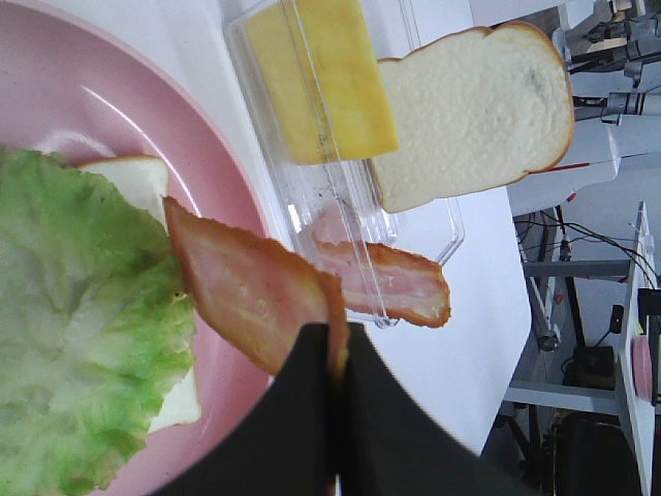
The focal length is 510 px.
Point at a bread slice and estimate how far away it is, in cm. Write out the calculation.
Location: (480, 98)
Edge pixels: (448, 36), (486, 188)
Apparent size = √((486 - 448)² + (188 - 36)²) = 157 px
True size ≈ 10.0 cm
Distance from the camera = focal length × true size / apparent size = 510 × 10.0 / 157 = 32.5 cm
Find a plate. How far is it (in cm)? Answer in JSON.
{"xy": [81, 97], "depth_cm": 18.9}
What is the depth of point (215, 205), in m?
0.23
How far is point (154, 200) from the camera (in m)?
0.20
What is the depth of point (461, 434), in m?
0.47
